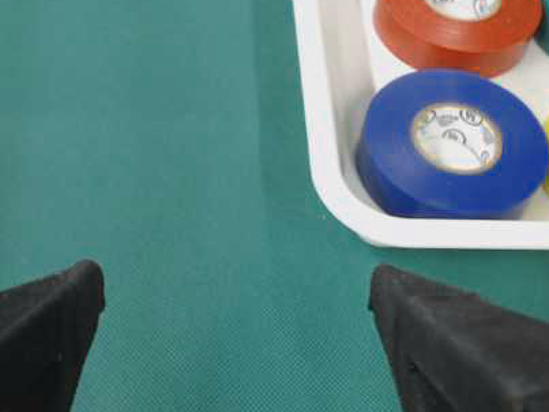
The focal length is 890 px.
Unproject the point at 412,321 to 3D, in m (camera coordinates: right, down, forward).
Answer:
(0.021, 0.018, 0.135)

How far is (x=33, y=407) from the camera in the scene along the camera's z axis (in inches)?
5.02

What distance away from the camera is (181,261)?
1.086 feet

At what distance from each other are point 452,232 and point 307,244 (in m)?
0.059

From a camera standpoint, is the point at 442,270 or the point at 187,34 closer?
the point at 442,270

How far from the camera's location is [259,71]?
0.396 m

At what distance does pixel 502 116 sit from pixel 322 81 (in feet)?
0.262

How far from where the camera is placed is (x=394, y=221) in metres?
0.311

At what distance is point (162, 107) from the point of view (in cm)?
37.7

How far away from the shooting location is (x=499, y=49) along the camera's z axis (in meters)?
0.393

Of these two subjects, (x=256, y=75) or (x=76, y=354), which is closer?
(x=76, y=354)

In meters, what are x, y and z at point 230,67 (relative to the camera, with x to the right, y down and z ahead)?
(-0.019, -0.061, 0.395)

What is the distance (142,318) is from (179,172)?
0.069m

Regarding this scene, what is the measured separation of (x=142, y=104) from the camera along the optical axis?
376 millimetres

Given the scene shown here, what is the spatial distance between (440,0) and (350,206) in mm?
146

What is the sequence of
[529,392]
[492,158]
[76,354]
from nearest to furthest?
[529,392] < [76,354] < [492,158]

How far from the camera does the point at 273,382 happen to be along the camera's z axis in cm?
30.5

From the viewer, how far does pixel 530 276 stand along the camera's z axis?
34.6 centimetres

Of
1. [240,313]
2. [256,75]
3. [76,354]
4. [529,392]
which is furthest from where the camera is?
[256,75]

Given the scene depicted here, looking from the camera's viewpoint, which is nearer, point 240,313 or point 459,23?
point 240,313

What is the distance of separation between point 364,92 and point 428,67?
0.032 m

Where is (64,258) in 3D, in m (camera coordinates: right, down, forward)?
(-0.078, 0.019, 0.326)
